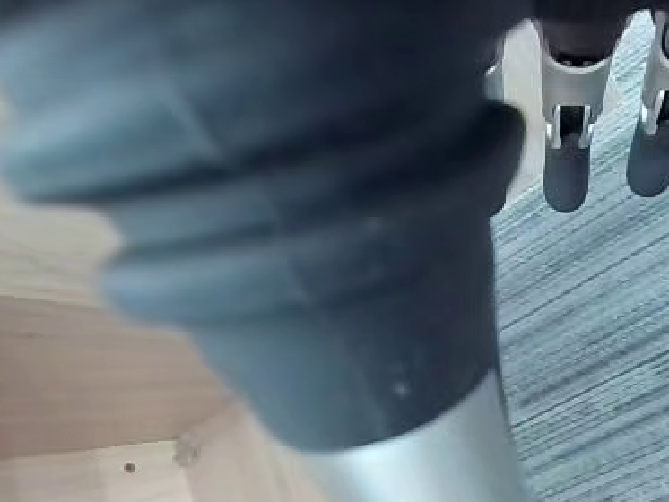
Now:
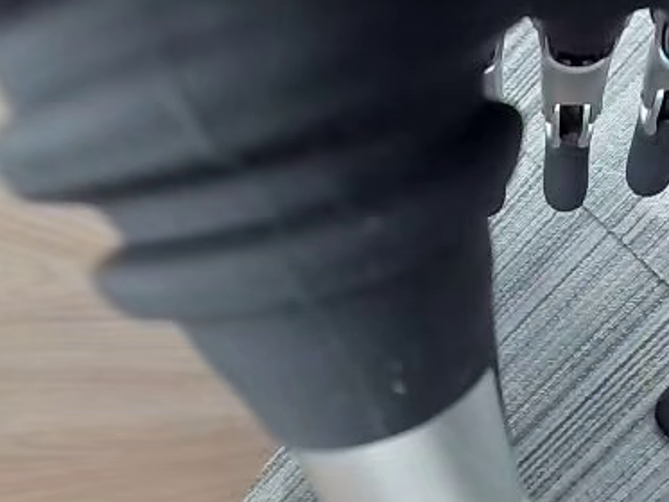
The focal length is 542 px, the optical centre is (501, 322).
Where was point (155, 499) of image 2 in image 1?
hidden
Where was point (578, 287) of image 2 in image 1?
out of view
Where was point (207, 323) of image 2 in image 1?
on the gripper
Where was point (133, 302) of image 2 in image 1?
on the gripper
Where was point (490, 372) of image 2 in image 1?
on the gripper
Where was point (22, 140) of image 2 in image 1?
on the gripper
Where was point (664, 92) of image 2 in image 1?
on the gripper
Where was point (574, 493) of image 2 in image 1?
out of view
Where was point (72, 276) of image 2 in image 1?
out of view
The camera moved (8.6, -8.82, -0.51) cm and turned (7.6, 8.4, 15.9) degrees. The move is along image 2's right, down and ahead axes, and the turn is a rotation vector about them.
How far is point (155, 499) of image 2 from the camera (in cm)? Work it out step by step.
In image 1: hidden, so can't triangulate
Depth ≈ 52.4 cm
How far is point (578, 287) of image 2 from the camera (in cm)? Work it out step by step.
In image 1: out of view, so can't triangulate
Depth ≈ 59.5 cm
